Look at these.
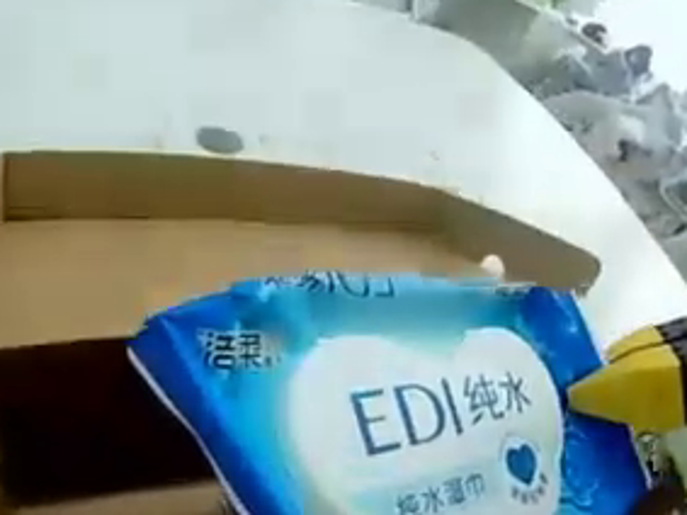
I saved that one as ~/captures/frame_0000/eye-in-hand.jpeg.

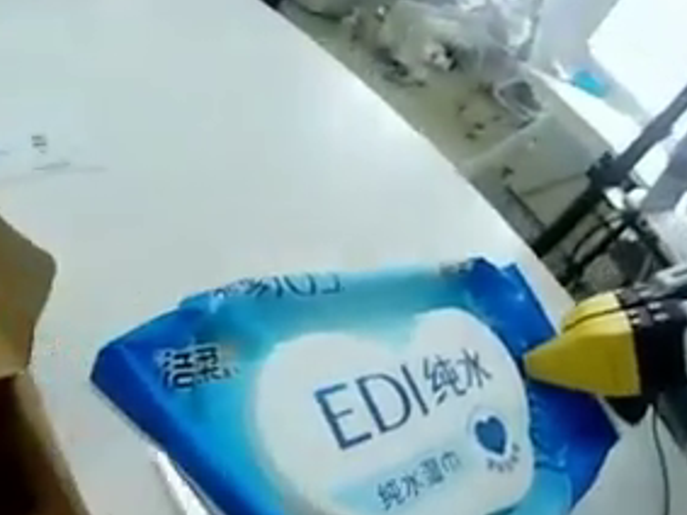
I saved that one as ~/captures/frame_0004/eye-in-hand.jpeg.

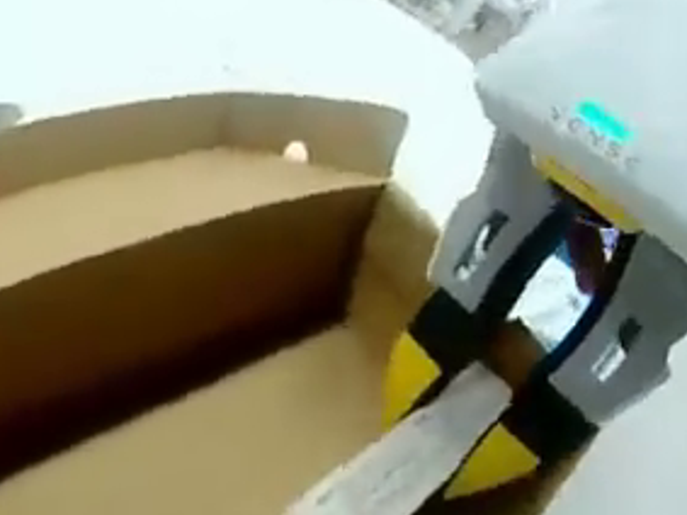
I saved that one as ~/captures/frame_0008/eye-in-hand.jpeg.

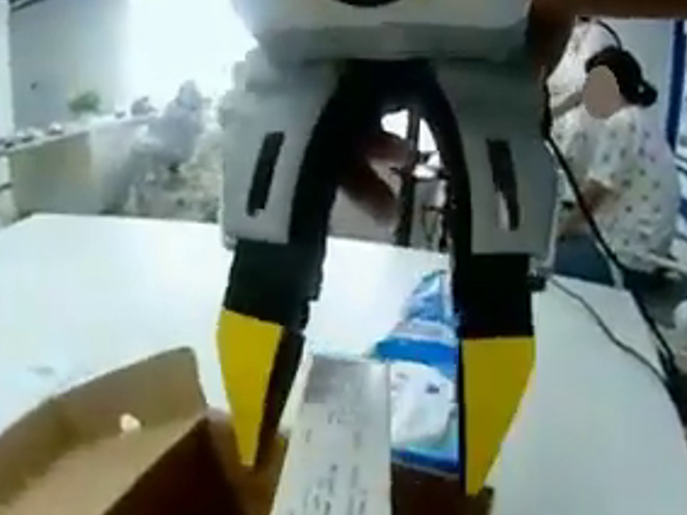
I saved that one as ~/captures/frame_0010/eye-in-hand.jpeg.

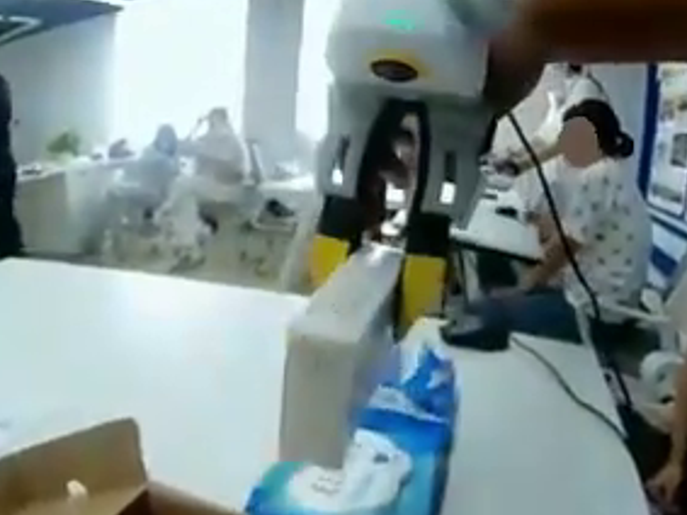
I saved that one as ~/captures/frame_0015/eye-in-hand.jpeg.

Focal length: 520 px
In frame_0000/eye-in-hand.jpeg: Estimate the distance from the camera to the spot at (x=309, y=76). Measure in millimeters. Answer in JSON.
{"answer_mm": 571}
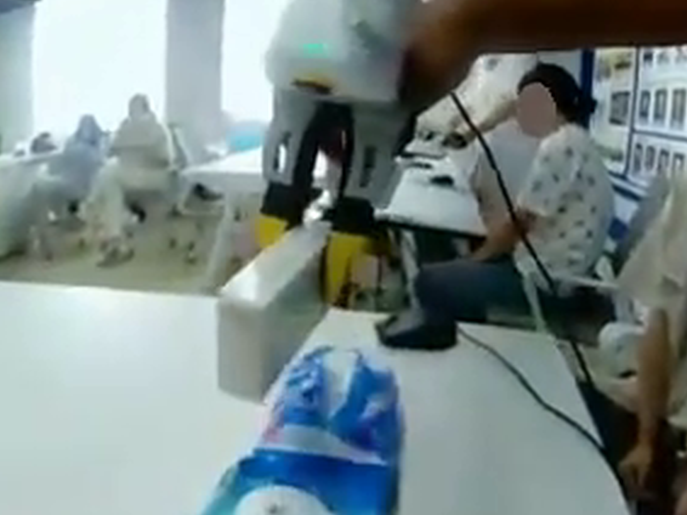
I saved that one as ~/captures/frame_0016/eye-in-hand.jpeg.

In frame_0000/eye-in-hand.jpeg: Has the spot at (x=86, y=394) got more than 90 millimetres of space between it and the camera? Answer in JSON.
{"answer": true}
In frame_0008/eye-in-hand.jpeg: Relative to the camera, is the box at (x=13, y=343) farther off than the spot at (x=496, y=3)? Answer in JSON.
{"answer": false}
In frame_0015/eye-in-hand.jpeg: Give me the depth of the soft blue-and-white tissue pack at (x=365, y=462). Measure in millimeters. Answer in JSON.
{"answer_mm": 357}
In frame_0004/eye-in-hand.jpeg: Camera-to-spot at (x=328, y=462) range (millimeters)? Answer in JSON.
{"answer_mm": 118}
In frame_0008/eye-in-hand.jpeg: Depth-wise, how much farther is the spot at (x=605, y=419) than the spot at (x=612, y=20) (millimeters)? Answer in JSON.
{"answer_mm": 64}
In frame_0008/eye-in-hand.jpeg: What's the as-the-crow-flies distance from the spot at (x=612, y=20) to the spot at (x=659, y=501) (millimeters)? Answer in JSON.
{"answer_mm": 358}
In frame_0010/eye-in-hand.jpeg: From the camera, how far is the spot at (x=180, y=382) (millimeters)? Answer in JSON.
{"answer_mm": 270}
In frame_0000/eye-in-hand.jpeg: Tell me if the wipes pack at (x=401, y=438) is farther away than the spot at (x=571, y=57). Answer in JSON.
{"answer": false}
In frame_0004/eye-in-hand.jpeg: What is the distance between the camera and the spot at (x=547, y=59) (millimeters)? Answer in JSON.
{"answer_mm": 3347}
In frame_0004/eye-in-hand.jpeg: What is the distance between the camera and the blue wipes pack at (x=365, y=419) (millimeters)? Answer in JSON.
{"answer_mm": 132}
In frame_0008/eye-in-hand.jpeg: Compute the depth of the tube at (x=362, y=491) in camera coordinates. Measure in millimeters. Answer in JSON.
{"answer_mm": 149}
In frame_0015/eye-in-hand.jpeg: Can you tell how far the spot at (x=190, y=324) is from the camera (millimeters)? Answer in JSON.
{"answer_mm": 684}
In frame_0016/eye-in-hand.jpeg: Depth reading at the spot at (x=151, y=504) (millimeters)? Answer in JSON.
{"answer_mm": 318}
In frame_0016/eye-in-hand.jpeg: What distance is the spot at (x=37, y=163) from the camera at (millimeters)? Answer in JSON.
{"answer_mm": 3682}
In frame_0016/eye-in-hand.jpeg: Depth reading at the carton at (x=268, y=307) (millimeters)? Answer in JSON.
{"answer_mm": 249}
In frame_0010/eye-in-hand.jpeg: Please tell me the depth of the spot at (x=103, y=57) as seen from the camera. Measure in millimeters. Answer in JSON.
{"answer_mm": 4776}
